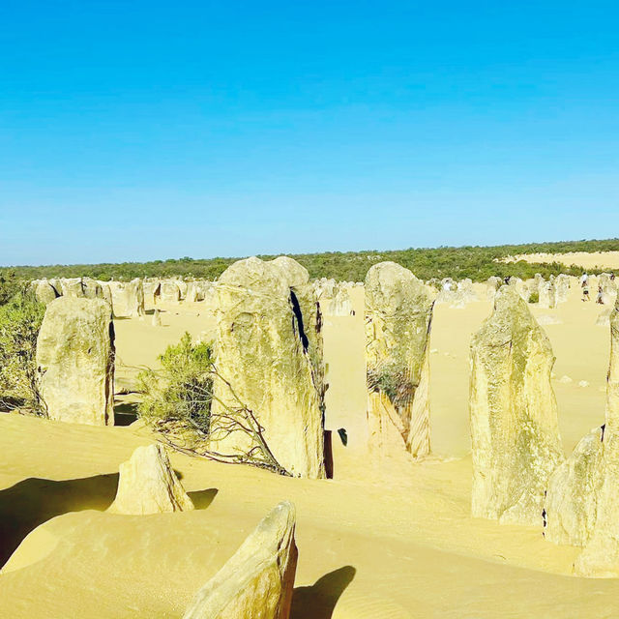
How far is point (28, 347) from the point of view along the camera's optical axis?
435 inches

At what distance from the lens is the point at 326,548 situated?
527 centimetres

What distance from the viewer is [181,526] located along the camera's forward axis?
538 cm

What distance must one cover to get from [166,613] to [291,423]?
3.83 metres

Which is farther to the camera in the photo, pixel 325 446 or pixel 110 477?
pixel 325 446

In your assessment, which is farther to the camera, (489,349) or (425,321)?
(425,321)

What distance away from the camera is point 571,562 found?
17.0ft

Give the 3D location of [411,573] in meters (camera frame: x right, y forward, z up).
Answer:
(0.78, 4.75, -2.01)

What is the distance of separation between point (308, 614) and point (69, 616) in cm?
154

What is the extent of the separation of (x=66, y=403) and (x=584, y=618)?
25.6 ft

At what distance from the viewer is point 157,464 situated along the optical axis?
5.70 m

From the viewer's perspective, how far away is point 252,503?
6.64 metres

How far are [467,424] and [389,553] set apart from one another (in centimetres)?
674

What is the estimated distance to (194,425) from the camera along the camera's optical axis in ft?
30.6

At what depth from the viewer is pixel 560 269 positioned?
4656cm

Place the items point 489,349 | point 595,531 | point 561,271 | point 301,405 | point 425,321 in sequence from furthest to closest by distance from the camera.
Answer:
1. point 561,271
2. point 425,321
3. point 301,405
4. point 489,349
5. point 595,531

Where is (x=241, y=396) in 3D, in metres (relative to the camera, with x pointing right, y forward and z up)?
(-0.87, 7.89, -1.10)

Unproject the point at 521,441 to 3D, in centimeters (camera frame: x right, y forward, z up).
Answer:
(215, 631, -134)

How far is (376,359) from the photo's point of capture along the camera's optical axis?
9.69m

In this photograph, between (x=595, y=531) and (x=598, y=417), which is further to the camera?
(x=598, y=417)

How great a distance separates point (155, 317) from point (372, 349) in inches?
558

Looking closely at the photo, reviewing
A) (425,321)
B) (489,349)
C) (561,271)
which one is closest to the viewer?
(489,349)

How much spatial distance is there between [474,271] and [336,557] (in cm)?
4511
